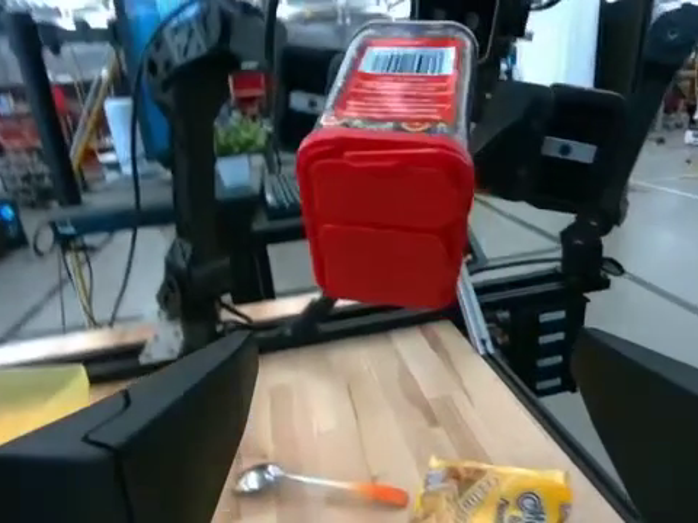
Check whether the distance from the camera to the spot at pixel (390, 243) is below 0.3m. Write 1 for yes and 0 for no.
1

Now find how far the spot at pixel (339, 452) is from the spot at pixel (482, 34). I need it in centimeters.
The distance of the spot at pixel (482, 34) from the spot at pixel (339, 452) is about 39.8cm.

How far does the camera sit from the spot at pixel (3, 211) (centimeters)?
The spot at pixel (3, 211) is at a depth of 428.6cm.

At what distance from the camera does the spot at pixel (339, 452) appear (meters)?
Relative to the camera, the spot at pixel (339, 452) sits at a depth of 0.475m.

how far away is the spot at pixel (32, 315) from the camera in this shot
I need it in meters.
From the viewpoint of this photo, the spot at pixel (32, 315) is 3.171m away.

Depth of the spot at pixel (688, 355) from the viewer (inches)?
Looking through the camera, the spot at pixel (688, 355) is about 77.9in away.

